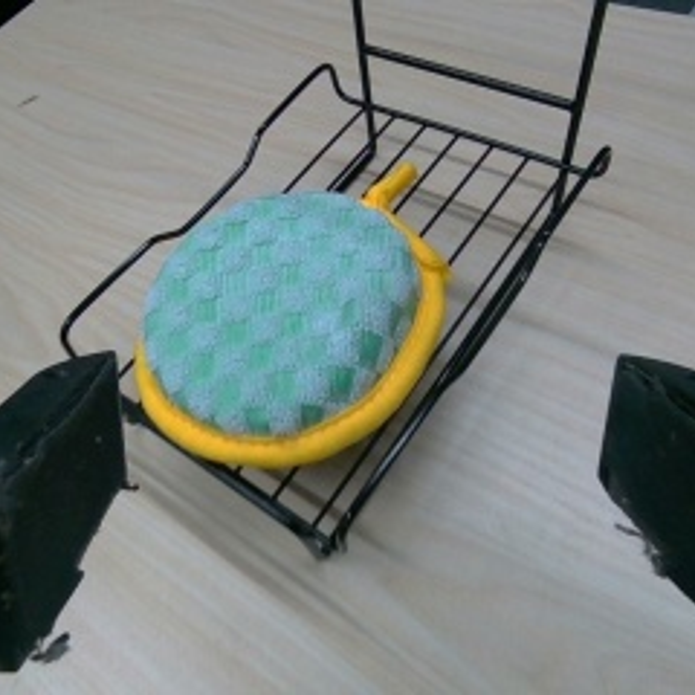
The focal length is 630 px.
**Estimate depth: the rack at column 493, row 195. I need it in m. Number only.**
0.316

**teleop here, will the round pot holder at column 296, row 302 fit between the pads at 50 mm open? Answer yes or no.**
no

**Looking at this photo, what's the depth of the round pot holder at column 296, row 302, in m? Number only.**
0.222

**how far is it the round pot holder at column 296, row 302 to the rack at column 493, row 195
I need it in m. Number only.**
0.148

